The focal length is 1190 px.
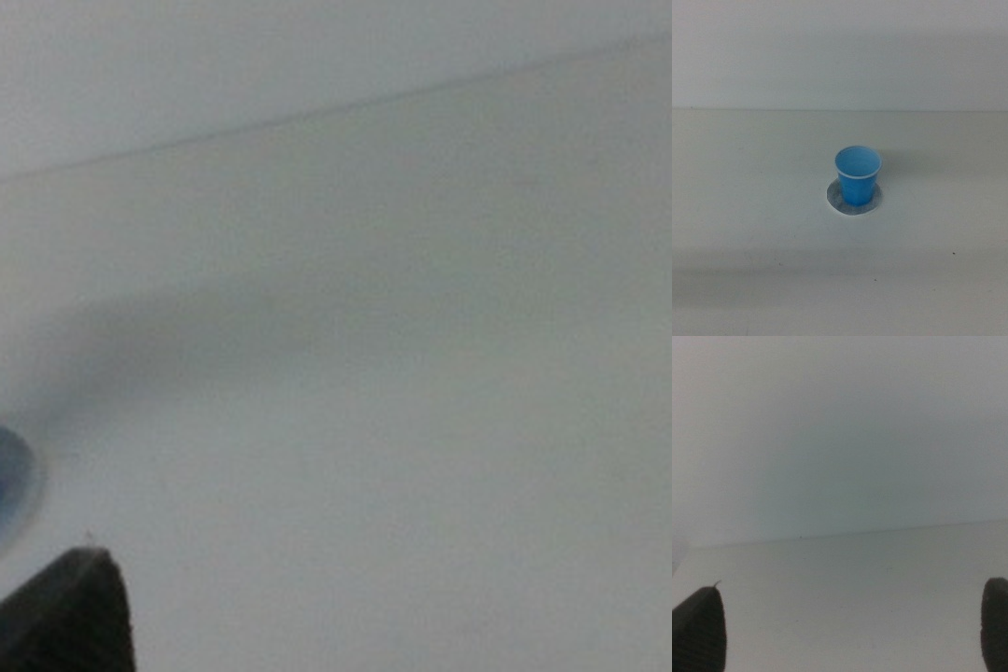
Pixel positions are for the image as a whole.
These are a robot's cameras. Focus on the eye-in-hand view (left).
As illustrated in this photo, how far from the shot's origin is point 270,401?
1.613 ft

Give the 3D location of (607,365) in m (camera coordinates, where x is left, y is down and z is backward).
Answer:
(-0.103, 0.011, -0.447)

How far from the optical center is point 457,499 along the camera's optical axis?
425mm

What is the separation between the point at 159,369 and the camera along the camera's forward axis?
1.733ft

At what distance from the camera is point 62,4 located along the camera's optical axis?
1.953 feet

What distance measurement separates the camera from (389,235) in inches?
21.43

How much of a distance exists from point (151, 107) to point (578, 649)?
0.389m

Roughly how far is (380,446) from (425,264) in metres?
0.103

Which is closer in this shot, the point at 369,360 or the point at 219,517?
the point at 219,517

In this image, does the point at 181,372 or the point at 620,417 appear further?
the point at 181,372

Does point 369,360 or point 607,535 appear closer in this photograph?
point 607,535

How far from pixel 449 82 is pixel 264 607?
31.2cm

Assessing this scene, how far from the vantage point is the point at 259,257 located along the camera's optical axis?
564 millimetres

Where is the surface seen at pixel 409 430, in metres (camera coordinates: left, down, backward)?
(-0.028, 0.036, -0.456)

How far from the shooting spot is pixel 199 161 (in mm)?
639

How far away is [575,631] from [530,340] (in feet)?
0.436

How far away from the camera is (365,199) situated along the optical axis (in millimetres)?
570
